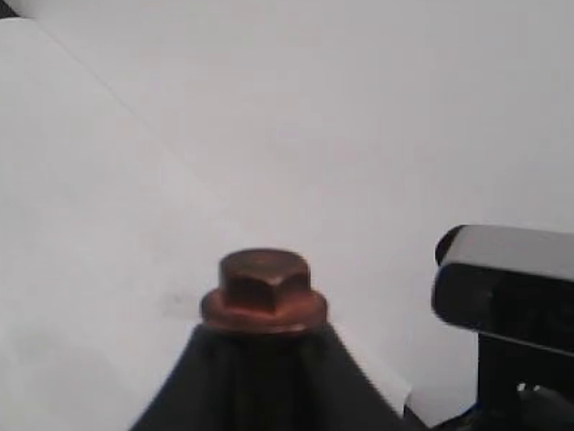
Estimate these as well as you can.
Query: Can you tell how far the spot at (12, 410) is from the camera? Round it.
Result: 0.43 m
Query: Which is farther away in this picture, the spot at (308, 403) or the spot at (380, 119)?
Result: The spot at (380, 119)
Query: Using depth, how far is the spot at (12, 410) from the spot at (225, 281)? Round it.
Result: 0.37 m
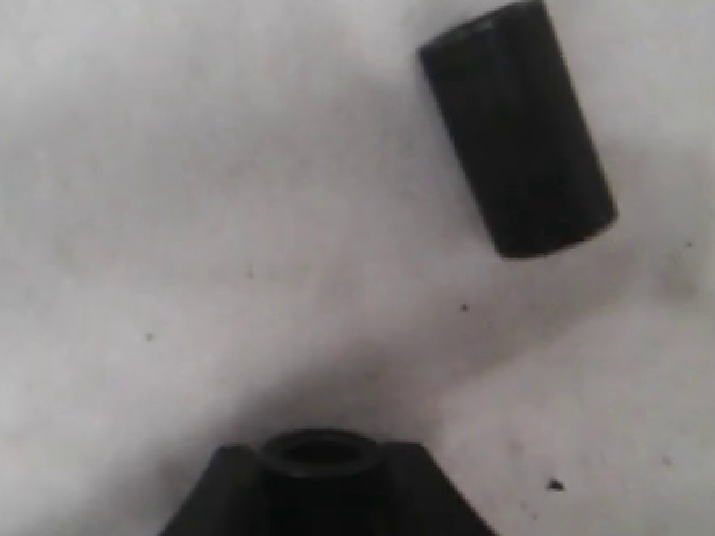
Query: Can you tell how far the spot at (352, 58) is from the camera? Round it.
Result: 0.12 m
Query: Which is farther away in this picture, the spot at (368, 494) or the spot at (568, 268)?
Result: The spot at (568, 268)
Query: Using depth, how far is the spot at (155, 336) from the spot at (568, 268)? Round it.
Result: 0.07 m
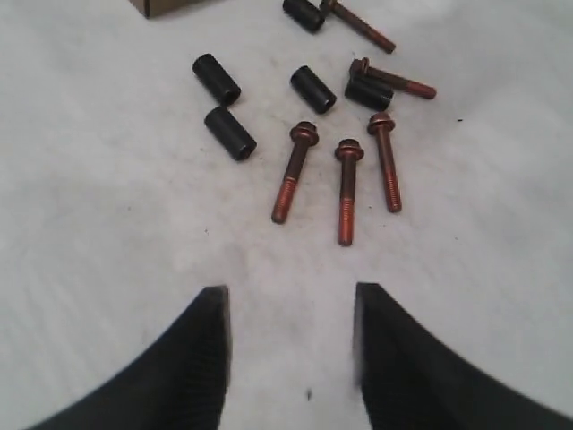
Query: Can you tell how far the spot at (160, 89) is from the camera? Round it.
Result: 0.31 m
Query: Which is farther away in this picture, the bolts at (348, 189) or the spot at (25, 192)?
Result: The bolts at (348, 189)
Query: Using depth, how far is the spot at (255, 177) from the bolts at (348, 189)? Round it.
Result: 0.06 m
